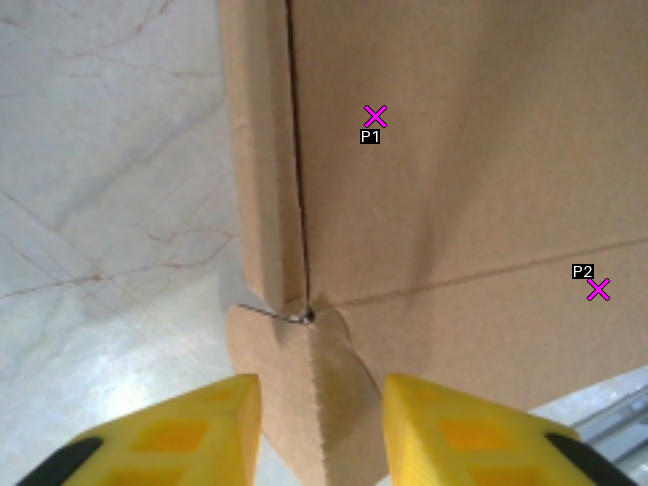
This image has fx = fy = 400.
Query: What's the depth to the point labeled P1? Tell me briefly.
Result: 3.4 inches from the camera.
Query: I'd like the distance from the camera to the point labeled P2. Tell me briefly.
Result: It's 5.1 inches away.
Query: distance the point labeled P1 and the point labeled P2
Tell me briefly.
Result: The distance is about 3.9 inches.
